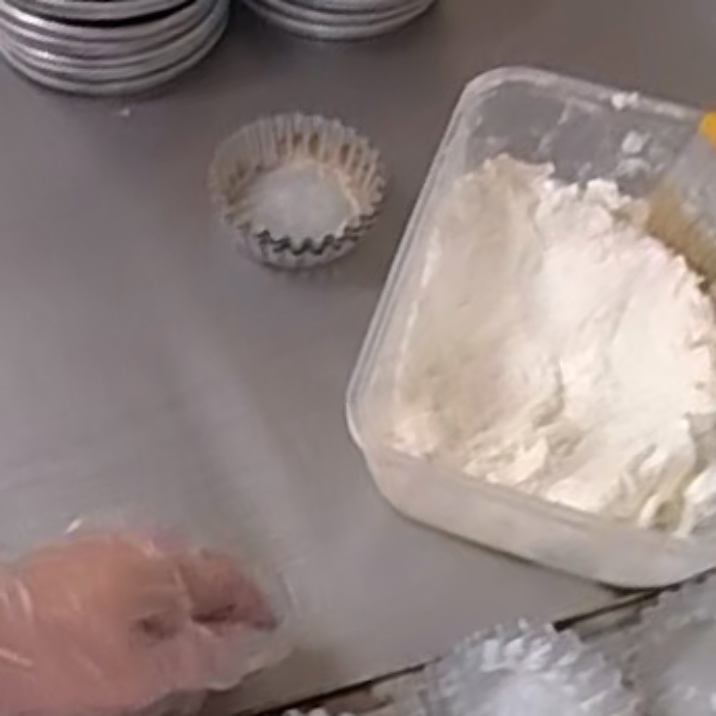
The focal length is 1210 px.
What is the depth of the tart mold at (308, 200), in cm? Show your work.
Opposite edges: (208, 185), (385, 185)
True span ≈ 10.4 cm
Apparent span = 385 − 208 = 177 px
Depth = focal length × true span / apparent span = 1210 × 10.4 / 177 = 71.1 cm
